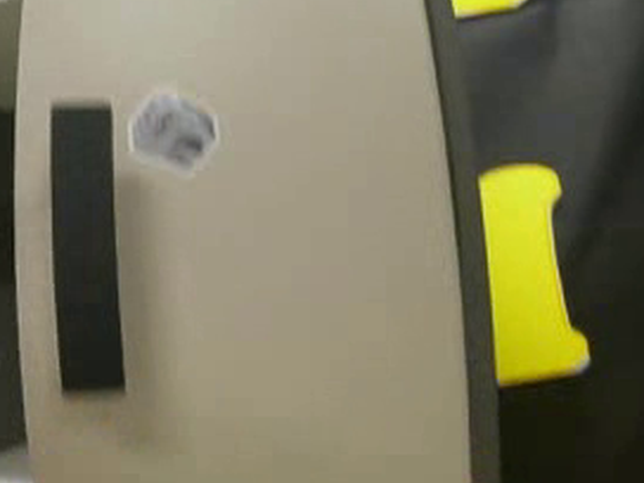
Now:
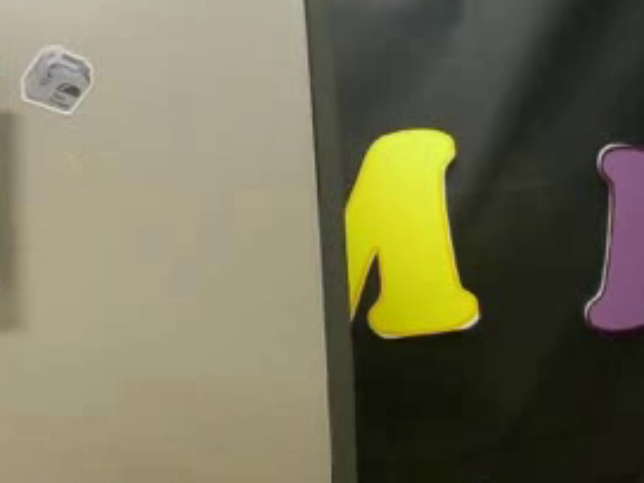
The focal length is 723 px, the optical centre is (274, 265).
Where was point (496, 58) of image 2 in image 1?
[595, 87]
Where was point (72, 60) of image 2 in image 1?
[189, 107]
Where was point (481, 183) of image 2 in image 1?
[588, 218]
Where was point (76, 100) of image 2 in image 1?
[200, 154]
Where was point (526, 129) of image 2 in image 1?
[629, 159]
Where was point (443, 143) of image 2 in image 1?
[547, 178]
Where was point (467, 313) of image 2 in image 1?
[578, 355]
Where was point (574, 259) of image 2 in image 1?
out of view
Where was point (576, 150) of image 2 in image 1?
out of view
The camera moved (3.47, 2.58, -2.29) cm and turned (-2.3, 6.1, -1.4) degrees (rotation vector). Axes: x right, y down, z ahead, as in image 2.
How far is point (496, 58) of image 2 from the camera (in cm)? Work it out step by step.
Match in image 1: (595, 87)
Lens distortion: too large to triangulate
Depth by eye ~ 87.9 cm
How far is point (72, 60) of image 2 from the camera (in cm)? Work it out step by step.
Match in image 1: (189, 107)
Lens distortion: too large to triangulate
Depth by eye ~ 41.1 cm
